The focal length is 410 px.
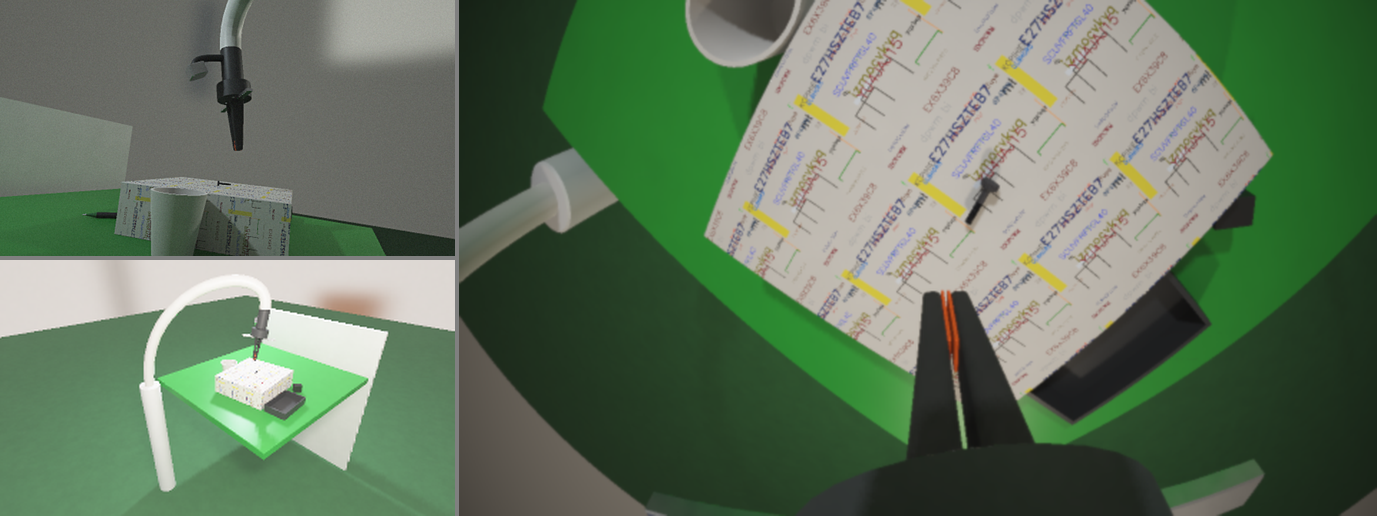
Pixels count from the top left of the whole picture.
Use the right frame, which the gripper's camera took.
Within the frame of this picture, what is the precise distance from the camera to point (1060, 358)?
0.795 feet

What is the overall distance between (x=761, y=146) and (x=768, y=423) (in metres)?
1.624

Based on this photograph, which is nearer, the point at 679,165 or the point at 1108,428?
the point at 679,165

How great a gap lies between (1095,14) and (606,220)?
62.79 inches

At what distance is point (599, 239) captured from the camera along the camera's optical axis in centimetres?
122.6

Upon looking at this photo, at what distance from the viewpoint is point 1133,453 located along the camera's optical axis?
1.312 m

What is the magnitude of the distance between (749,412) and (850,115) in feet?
5.425

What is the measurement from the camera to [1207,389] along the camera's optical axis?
1.117 m

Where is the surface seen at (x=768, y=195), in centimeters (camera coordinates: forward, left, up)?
(22.0, 8.6, 3.6)

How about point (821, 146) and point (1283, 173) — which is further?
point (1283, 173)

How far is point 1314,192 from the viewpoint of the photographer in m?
0.225

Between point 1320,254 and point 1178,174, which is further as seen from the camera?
point 1320,254

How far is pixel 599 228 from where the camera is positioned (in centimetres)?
120.0

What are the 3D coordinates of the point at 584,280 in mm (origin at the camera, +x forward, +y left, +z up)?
(1358, 1462, -97)

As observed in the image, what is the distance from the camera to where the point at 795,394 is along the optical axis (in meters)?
1.401

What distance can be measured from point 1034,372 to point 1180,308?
15.6cm

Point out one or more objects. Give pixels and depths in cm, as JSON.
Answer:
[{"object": "bolt", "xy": [982, 198], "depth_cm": 19.5}, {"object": "box", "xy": [956, 111], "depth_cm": 18.4}, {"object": "tray", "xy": [1125, 352], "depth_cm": 32.3}, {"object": "cup", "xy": [743, 28], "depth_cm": 21.3}]

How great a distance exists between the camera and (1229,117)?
0.514ft
